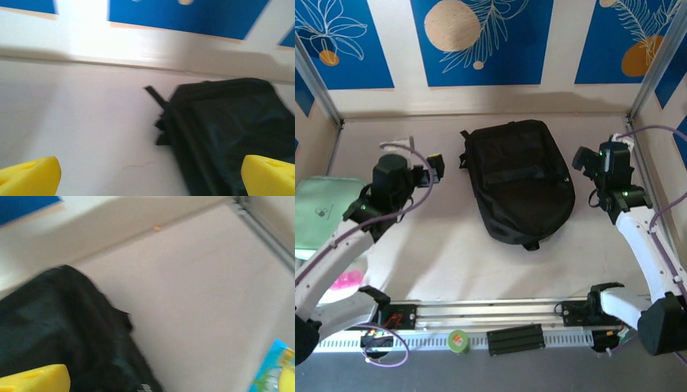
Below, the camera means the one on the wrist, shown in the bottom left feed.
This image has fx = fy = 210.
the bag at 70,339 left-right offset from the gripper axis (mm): left by 137
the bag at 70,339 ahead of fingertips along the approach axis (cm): 16
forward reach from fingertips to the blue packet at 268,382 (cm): 13
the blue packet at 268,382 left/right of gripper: right
